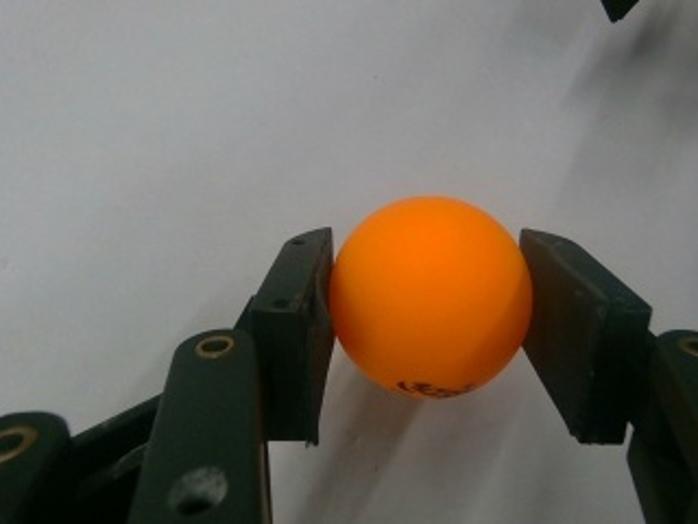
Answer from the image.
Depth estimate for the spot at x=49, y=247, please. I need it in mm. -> 147mm
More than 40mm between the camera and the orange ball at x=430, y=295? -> Yep
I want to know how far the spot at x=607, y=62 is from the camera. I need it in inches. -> 7.4in
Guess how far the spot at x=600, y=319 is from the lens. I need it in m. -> 0.070m
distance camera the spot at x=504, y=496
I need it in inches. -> 4.4in
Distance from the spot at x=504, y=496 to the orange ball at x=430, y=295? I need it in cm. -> 6.7cm
